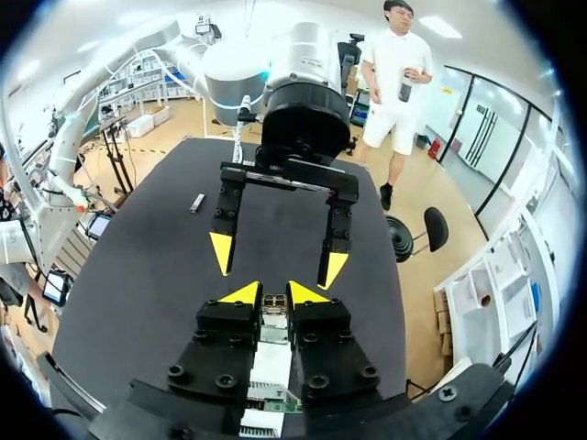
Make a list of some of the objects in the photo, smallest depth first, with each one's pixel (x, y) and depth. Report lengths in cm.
- black round stool: [401, 237], 95.4 cm
- white storage box: [140, 126], 213.4 cm
- white storage box: [160, 117], 246.6 cm
- red fire extinguisher: [436, 146], 289.8 cm

